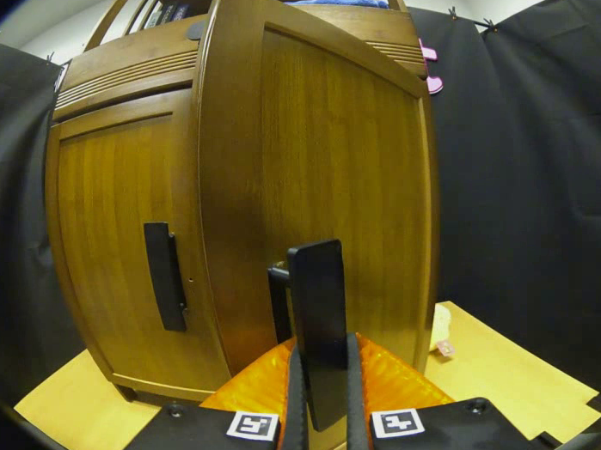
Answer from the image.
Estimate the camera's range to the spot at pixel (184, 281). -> 319 mm
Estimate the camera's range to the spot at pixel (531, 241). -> 779 mm
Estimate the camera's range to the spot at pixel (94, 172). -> 289 mm
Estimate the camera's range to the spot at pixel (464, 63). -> 793 mm
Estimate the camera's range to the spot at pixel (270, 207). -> 171 mm
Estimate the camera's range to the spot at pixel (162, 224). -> 270 mm
